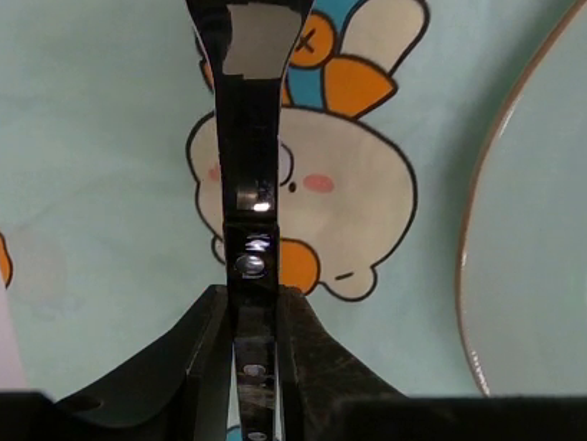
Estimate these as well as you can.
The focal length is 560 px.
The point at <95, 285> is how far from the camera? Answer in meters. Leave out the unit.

0.205

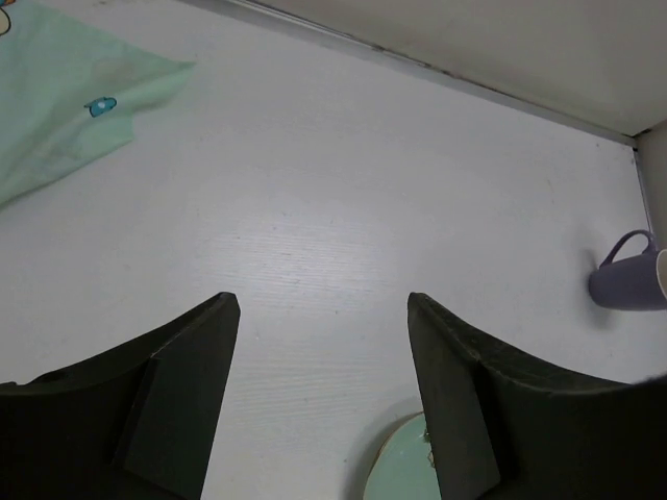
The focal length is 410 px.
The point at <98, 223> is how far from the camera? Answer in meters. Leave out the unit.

0.356

